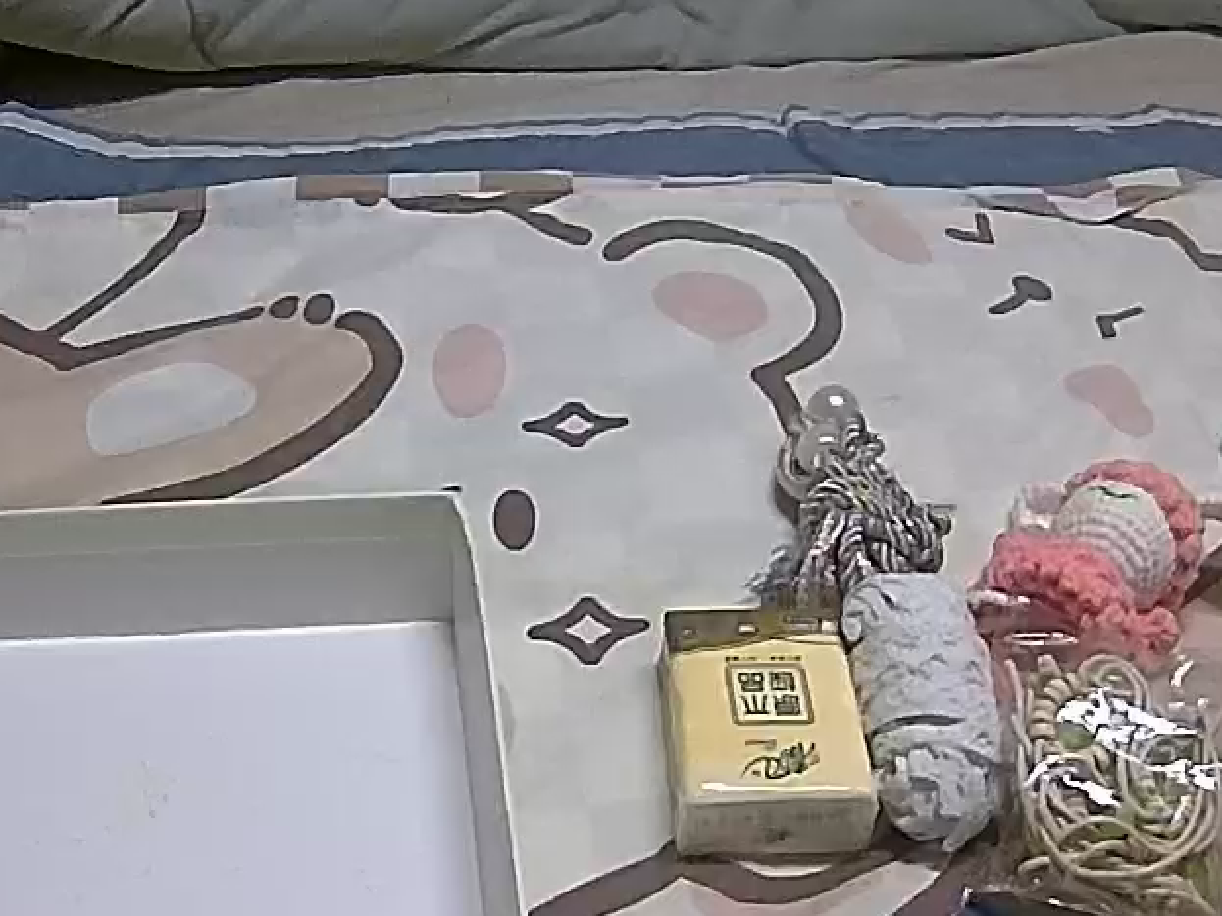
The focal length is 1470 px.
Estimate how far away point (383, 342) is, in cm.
56.4
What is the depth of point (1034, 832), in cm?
35.9
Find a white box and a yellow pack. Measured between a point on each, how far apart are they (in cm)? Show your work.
White box: at (14, 818), depth ~ 40.7 cm
Yellow pack: at (763, 736), depth ~ 39.2 cm
Gap in the image plane ~ 21.3 cm
Depth gap = 40.7 - 39.2 = 1.5 cm
Distance = sqrt(gap in the image plane**2 + depth gap**2) = sqrt(21.3**2 + 1.5**2) = 21.4 cm
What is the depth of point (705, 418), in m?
0.53
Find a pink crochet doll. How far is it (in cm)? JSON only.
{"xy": [1093, 554], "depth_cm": 41.3}
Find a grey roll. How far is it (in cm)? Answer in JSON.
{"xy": [930, 716], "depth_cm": 38.5}
